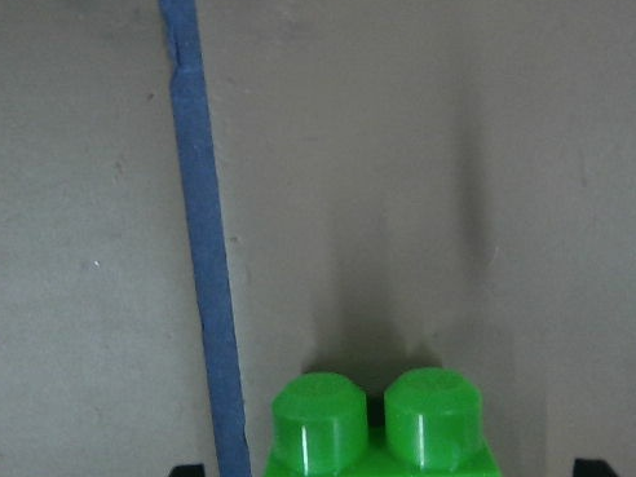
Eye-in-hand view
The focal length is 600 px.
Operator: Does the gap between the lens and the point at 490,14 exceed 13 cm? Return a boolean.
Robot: True
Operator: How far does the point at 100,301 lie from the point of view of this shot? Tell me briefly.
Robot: It's about 18.2 cm away.
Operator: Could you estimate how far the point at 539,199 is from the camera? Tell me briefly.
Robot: The point at 539,199 sits about 17.0 cm away.
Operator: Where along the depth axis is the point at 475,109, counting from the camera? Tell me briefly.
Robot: It's roughly 16.7 cm from the lens.
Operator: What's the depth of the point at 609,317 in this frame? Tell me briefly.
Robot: Depth: 17.5 cm.
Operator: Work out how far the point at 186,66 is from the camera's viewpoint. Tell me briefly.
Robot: 16.9 cm from the camera.
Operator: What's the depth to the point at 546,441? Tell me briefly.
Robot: The point at 546,441 sits about 18.3 cm away.
